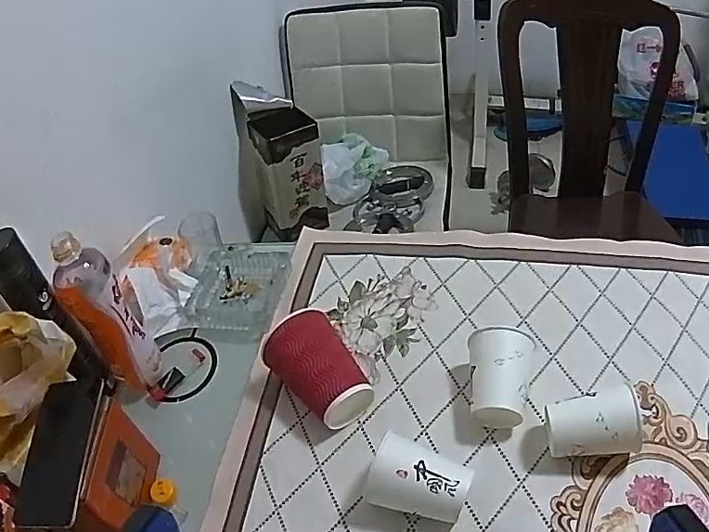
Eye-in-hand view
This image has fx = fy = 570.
Which vertical direction in the frame gets the red paper cup at pixel column 304, row 351 over to the white paper cup at pixel column 413, row 476?

down

Does the width of the white paper cup at pixel column 413, row 476 fall short of 0.1m?

yep

Relative to the white paper cup at pixel column 413, row 476, is the red paper cup at pixel column 304, row 351 on the left or the right in the image?

left

Moving the red paper cup at pixel column 304, row 351 toward the plain white cup at pixel column 500, row 355: is that a move to the left or to the right in this view?

right

Is the plain white cup at pixel column 500, row 355 narrow enough for the jaws at an opening of 0.03m?

nope

Would the gripper, opening to 0.1m, be wide enough for the red paper cup at pixel column 304, row 351?

yep

Relative to the photo, should the white paper cup at pixel column 413, row 476 be pushed down or up so it arrives at the plain white cup at pixel column 500, row 355?

up

